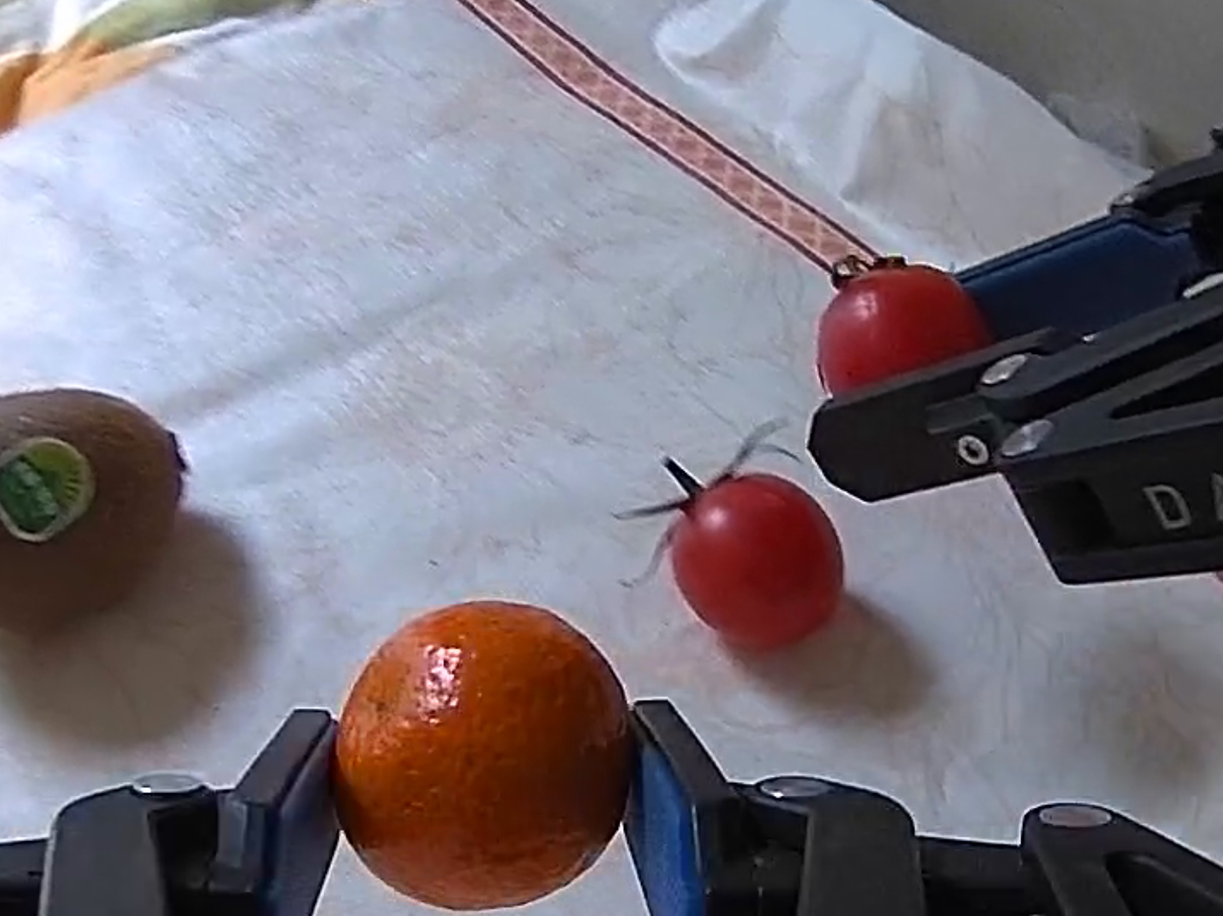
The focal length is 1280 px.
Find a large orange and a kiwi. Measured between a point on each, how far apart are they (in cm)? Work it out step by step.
Large orange: pixel (480, 757), depth ≈ 12.9 cm
Kiwi: pixel (33, 509), depth ≈ 23.9 cm
Difference in the image plane ≈ 9.0 cm
Depth difference = 23.9 - 12.9 = 11.0 cm
Straight-line distance = sqrt(difference in the image plane^2 + depth difference^2) = sqrt(9.0^2 + 11.0^2) = 14.2 cm
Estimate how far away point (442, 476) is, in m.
0.284
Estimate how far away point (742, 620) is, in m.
0.233
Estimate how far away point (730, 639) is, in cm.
24.6
